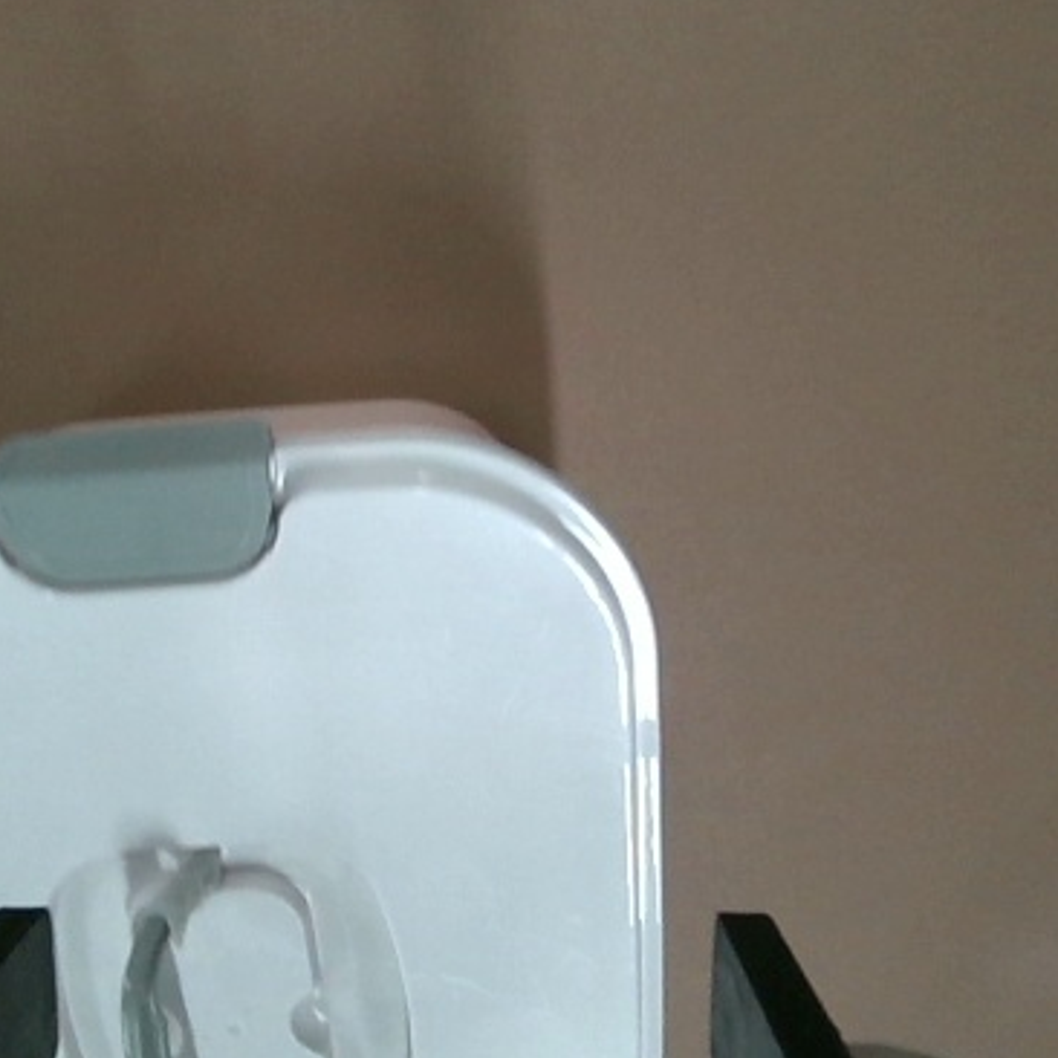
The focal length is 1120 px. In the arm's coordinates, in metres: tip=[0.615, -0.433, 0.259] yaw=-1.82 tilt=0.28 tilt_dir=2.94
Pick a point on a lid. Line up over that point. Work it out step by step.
Lid: at (391, 709)
Going straight down, the gripper lands at: (401, 652)
Gap right in the image ~ -0.003 m
Gap up in the image ~ -0.015 m
Image right, in the arm's axes = (cos(yaw), sin(yaw)) = (cos(-1.82), sin(-1.82)) = (-0.247, -0.969)
Image up, in the arm's axes = (-sin(yaw), cos(yaw)) = (0.969, -0.247)
Move = gap right * image right + gap up * image up = -0.003 * (-0.247, -0.969) + (-0.015) * (0.969, -0.247) = (-0.014, 0.007) m
Goal = tip + move = (0.615, -0.433) + (-0.014, 0.007) = (0.601, -0.426) m
Length of the move = sqrt((-0.014)**2 + 0.007**2) = 0.016 m
Lined up before moving (within 0.02 m)? 0.016 < 0.02, so yes
